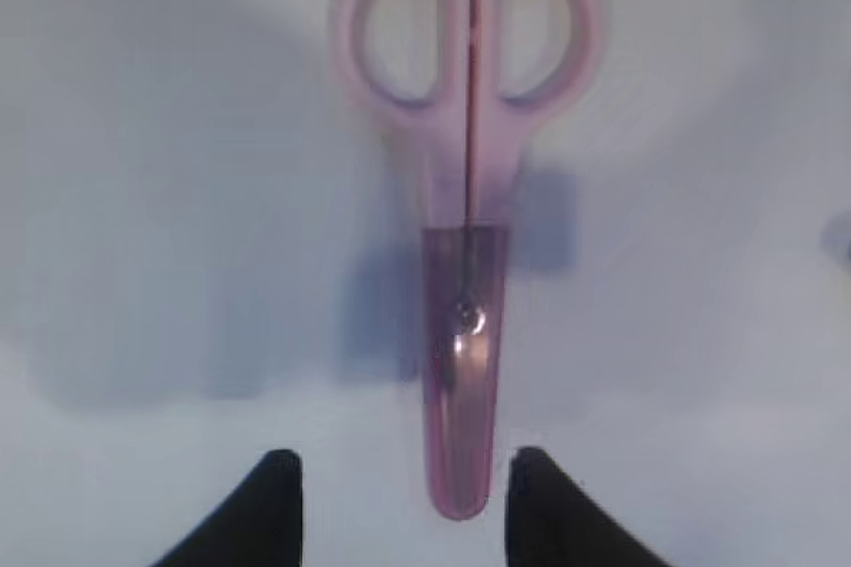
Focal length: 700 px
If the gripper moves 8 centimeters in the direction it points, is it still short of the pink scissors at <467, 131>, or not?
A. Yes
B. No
B. No
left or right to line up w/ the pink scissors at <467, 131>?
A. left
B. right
B. right
